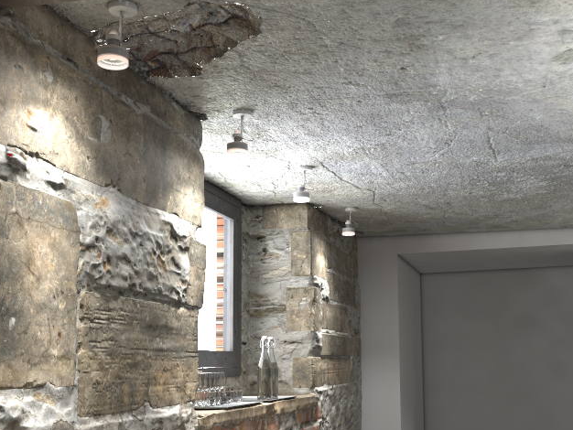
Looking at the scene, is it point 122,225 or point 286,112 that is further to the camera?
point 286,112

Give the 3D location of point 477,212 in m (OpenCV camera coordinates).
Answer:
(1.18, -0.02, 4.94)

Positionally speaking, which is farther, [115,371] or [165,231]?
[165,231]

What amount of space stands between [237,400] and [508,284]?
13.0 ft

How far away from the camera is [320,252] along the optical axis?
4.76 meters

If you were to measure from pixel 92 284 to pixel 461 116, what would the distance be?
1514mm

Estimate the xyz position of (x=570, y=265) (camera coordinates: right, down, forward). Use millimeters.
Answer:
(2420, 430, 6742)

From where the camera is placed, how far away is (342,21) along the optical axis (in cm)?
219

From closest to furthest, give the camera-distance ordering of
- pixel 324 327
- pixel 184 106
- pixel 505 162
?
1. pixel 184 106
2. pixel 505 162
3. pixel 324 327

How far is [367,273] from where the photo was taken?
5.84 meters

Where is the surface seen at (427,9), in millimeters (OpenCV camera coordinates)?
(365, -533, 2112)

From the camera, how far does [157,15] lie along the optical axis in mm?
2178

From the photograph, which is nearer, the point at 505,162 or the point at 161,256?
the point at 161,256

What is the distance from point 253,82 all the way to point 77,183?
73cm

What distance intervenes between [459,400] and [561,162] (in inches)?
143

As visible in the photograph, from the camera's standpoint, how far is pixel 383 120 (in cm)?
307

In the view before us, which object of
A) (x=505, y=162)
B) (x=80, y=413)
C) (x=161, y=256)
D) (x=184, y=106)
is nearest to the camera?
(x=80, y=413)

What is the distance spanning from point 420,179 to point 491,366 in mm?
3276

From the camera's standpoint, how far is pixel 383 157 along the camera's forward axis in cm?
363

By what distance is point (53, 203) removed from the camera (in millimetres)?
2085

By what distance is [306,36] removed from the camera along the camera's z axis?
90.5 inches

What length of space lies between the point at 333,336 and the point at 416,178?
1322 mm

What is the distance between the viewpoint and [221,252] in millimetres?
4310
